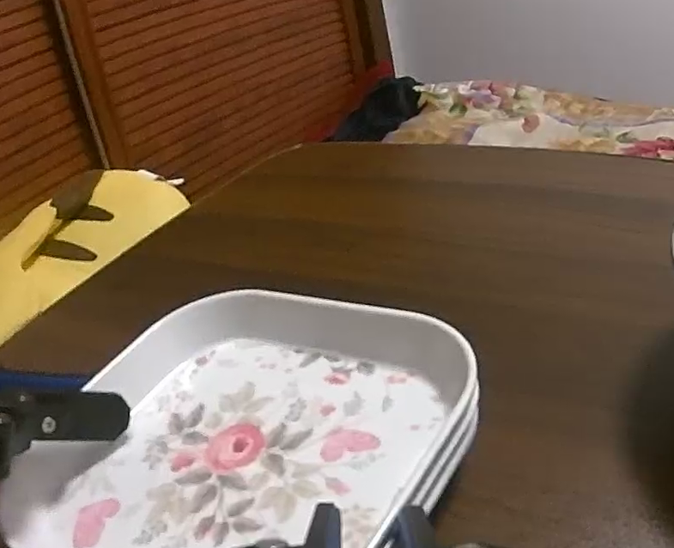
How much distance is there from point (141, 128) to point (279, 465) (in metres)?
0.905

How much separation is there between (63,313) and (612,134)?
116.9 cm

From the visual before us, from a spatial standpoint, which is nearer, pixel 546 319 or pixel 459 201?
pixel 546 319

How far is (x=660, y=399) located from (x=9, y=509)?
0.232 metres

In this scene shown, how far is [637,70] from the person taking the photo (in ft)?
6.282

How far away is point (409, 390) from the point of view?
0.191 m

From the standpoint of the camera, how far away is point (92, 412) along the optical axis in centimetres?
19.2

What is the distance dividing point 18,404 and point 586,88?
7.293 ft

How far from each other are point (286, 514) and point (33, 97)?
0.871 metres

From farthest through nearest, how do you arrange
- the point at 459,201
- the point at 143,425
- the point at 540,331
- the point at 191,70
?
the point at 191,70, the point at 459,201, the point at 540,331, the point at 143,425

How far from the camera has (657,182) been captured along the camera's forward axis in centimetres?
38.2

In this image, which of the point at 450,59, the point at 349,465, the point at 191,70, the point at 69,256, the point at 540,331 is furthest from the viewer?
the point at 450,59

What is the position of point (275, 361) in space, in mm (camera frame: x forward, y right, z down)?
(219, -21, 30)

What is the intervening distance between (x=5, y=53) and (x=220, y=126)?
43.0 cm

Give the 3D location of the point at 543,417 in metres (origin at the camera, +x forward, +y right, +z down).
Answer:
(0.224, 0.077, 0.052)

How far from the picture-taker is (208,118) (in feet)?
3.582

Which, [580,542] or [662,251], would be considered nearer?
[580,542]

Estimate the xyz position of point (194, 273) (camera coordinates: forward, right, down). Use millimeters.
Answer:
(399, -90, -2)

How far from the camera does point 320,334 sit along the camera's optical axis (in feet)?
0.708

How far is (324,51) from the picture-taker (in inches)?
52.54

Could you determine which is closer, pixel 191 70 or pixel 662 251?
pixel 662 251

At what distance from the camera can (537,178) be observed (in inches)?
16.44

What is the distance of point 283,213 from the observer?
45.0 cm
